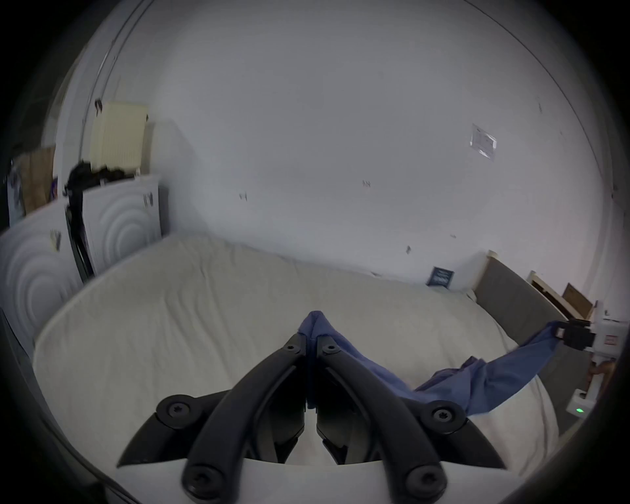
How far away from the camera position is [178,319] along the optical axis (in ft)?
1.44

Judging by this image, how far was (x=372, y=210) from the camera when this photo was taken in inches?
36.91

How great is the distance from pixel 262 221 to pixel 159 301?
0.69 metres

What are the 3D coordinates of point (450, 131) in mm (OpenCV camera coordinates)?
(744, -672, 707)

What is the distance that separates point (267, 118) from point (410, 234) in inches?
39.66

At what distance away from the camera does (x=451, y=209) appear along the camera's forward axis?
2.867 ft

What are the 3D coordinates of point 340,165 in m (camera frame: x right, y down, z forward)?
(0.129, -0.441, 0.870)

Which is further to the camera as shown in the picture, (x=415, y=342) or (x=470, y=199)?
(x=470, y=199)

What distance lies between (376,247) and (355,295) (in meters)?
0.35

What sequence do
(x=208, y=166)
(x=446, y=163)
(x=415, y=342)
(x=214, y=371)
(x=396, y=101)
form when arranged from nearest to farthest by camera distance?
(x=214, y=371) < (x=415, y=342) < (x=396, y=101) < (x=446, y=163) < (x=208, y=166)

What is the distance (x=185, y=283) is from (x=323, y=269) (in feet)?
2.07

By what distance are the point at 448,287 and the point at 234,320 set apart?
1.26 m

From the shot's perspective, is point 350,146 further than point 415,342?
Yes

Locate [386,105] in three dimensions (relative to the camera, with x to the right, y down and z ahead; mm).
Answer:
(365, -755, 714)

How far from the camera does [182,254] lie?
74.5 cm

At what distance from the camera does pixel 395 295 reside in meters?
0.84

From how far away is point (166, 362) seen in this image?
0.31m

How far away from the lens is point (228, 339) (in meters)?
0.45

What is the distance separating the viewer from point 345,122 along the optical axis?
0.78 metres

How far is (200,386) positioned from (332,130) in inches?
43.48

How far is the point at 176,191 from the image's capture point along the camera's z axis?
100.7 cm

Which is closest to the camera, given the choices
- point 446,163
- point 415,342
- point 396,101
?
point 415,342

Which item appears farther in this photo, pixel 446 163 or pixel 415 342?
pixel 446 163
